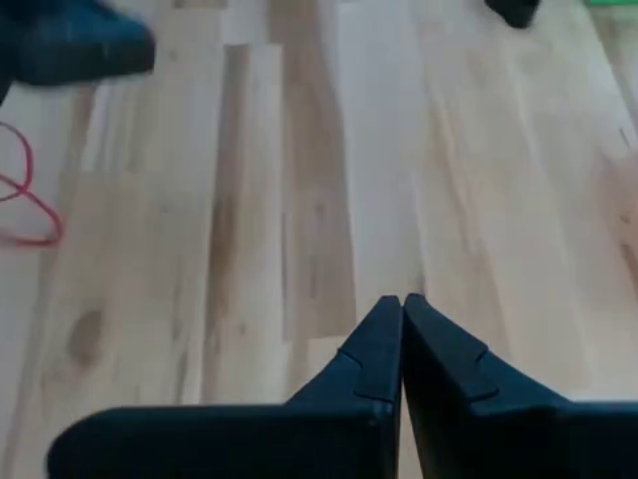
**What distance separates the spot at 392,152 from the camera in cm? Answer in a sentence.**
The estimated depth of the spot at 392,152 from the camera is 29.8 centimetres.

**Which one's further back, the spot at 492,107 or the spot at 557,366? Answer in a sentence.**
Between the spot at 492,107 and the spot at 557,366, the greater distance from the camera belongs to the spot at 492,107.

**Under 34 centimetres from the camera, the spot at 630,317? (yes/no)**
yes

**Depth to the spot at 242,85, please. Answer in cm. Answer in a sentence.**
Relative to the camera, the spot at 242,85 sits at a depth of 32.5 centimetres.

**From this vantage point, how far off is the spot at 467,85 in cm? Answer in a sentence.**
From the viewpoint of this photo, the spot at 467,85 is 32.1 centimetres away.

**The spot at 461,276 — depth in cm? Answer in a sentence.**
The spot at 461,276 lies at roughly 26.1 centimetres from the camera.

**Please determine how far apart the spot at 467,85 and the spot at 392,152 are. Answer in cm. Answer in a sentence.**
The spot at 467,85 and the spot at 392,152 sit about 8.8 centimetres from each other.

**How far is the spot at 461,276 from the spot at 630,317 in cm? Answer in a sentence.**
The distance separating the spot at 461,276 and the spot at 630,317 is roughly 10.7 centimetres.

